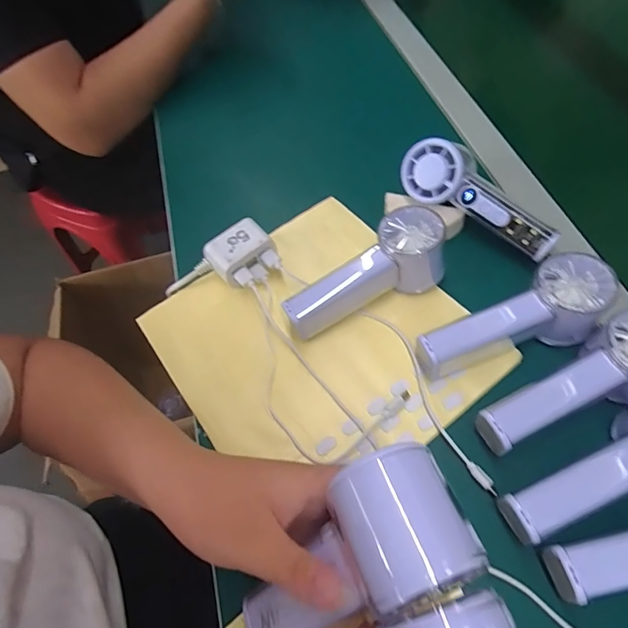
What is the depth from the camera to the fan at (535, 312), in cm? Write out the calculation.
Edge pixels: (430, 380), (612, 269)
Real span across the view: about 17.1 cm
Span in the image = sqrt((612 - 430)^2 + (380 - 269)^2) = 213 px
Focal length: about 430 px
Distance = focal length * real span / span in the image = 430 * 17.1 / 213 = 34.5 cm
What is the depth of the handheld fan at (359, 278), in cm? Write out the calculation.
Edge pixels: (282, 307), (445, 234)
Real span across the view: about 15.8 cm
Span in the image = sqrt((445 - 282)^2 + (307 - 234)^2) = 179 px
Distance = focal length * real span / span in the image = 430 * 15.8 / 179 = 38.0 cm
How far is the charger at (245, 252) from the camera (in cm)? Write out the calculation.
Edge pixels: (214, 271), (268, 235)
Real span across the view: about 6.4 cm
Span in the image = sqrt((268 - 214)^2 + (271 - 235)^2) = 65 px
Distance = focal length * real span / span in the image = 430 * 6.4 / 65 = 42.3 cm
